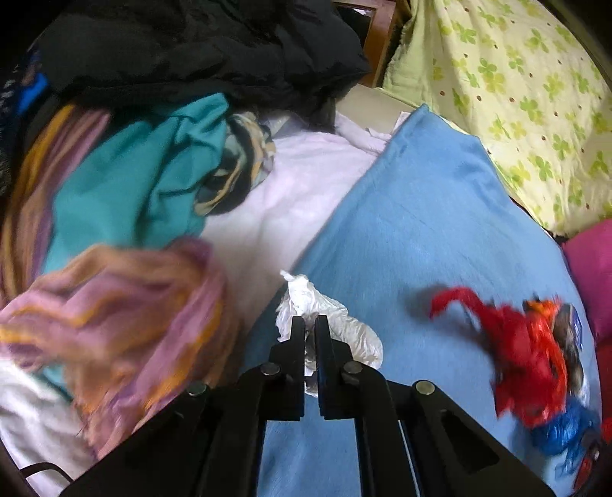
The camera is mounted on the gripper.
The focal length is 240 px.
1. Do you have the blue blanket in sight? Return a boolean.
true
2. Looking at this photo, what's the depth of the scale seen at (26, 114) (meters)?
no scale visible
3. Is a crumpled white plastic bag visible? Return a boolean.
true
